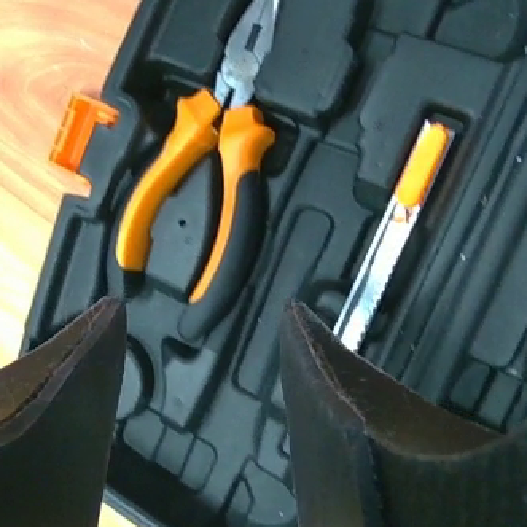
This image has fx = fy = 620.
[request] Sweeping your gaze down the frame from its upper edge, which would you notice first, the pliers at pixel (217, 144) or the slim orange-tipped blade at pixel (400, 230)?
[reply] the pliers
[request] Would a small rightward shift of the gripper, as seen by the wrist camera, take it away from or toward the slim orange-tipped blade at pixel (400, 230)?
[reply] toward
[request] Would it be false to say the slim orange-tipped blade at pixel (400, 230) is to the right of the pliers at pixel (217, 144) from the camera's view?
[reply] no
